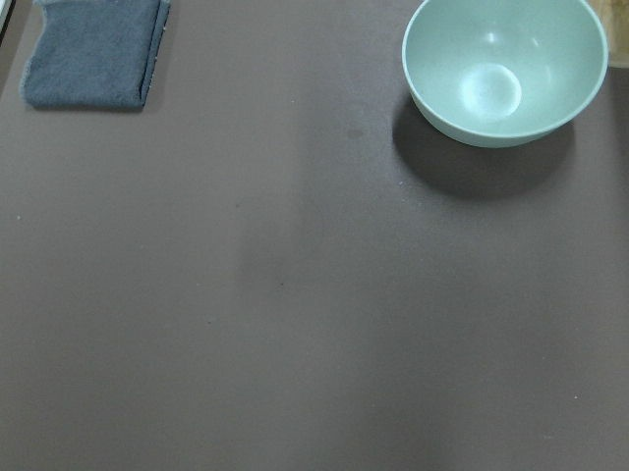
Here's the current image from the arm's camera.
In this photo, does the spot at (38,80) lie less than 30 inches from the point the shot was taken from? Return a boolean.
true
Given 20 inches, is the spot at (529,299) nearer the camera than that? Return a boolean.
true
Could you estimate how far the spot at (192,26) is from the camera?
Along the camera's viewing axis, the spot at (192,26) is 16.8 inches out.
